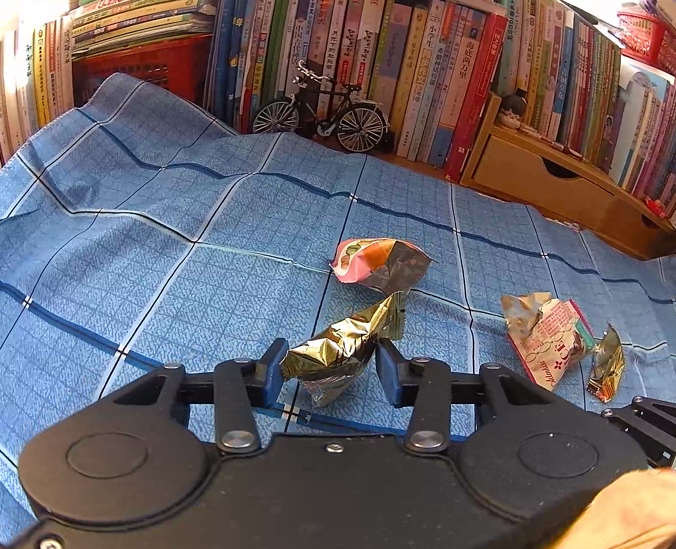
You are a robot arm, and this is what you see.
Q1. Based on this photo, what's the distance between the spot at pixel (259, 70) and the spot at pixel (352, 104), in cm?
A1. approximately 12.5cm

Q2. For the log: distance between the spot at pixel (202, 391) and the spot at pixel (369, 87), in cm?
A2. approximately 39.6cm

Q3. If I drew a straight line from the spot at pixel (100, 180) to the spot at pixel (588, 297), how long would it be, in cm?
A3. approximately 53.2cm

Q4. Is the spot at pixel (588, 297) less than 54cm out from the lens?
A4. yep

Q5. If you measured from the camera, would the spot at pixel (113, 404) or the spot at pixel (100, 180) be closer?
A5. the spot at pixel (113, 404)

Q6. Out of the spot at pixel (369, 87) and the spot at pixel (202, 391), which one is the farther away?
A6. the spot at pixel (369, 87)

